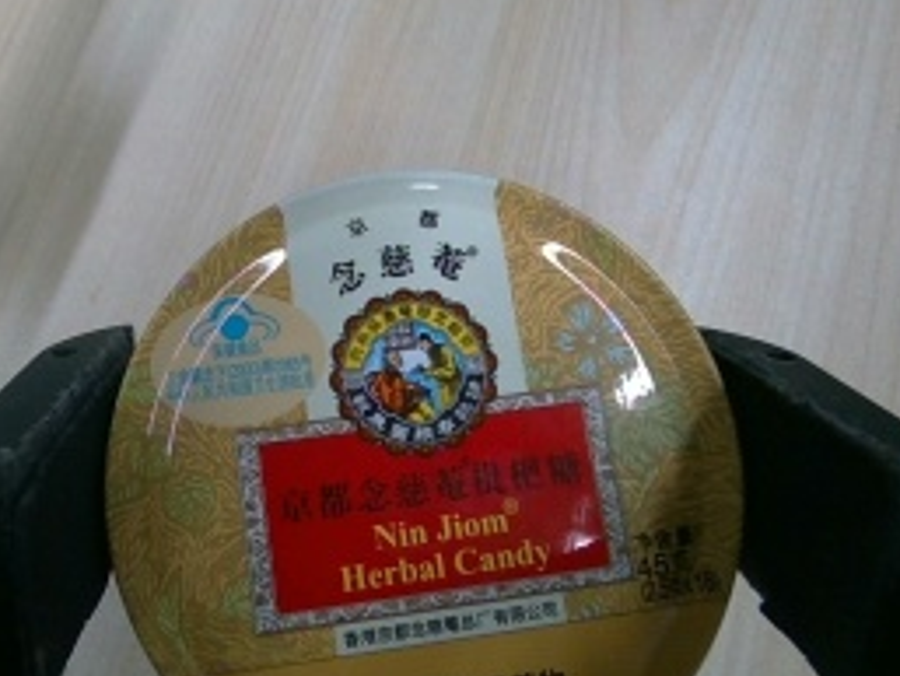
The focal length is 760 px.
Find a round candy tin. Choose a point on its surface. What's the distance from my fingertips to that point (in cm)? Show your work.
Where the fingertips would meet: at (408, 376), depth ≈ 11.4 cm
Round candy tin: at (421, 481), depth ≈ 7.8 cm
Forward = object depth - fingertip depth = 7.8 - 11.4 = -3.6 cm
Right of the fingertips ≈ -0.2 cm
Down from the fingertips ≈ 0.8 cm
Total distance = √(forward² + right² + down²) = √((-3.6)² + (-0.2)² + 0.8²) = 3.7 cm
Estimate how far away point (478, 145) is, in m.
0.167
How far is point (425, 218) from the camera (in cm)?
8.2
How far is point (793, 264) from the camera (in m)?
0.164
